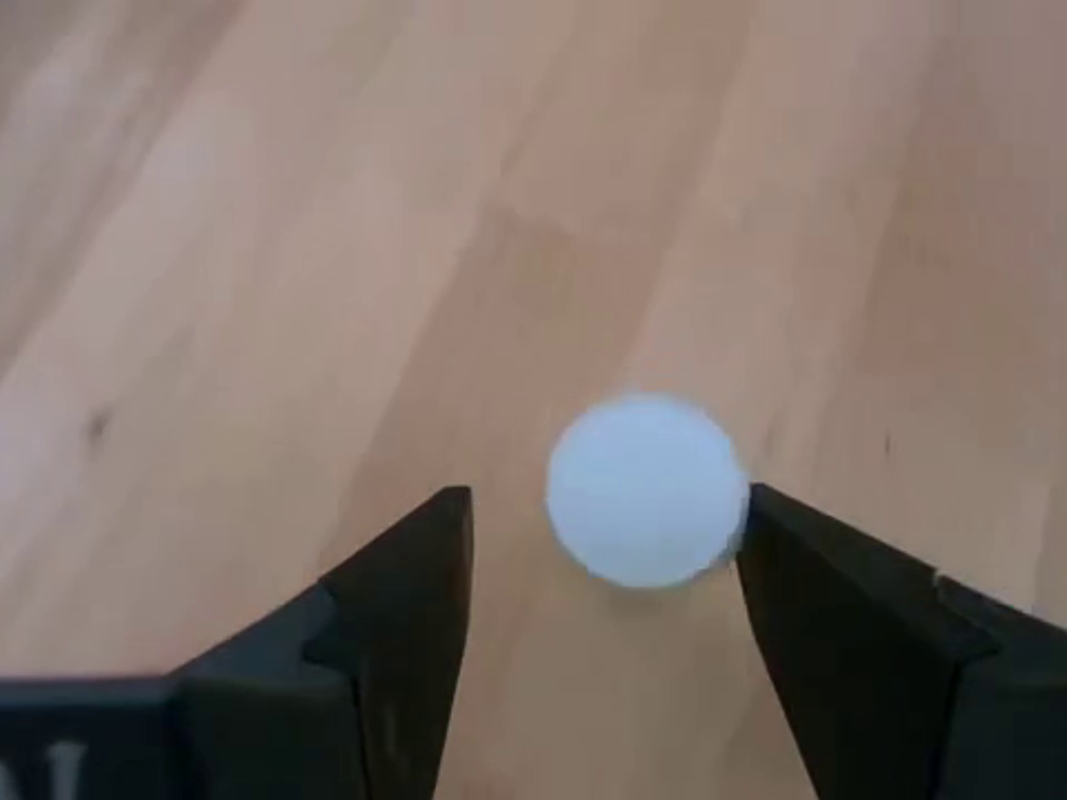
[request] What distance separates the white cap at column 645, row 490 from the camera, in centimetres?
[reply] ~9.0 centimetres
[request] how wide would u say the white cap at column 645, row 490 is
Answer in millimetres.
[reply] ~26 millimetres
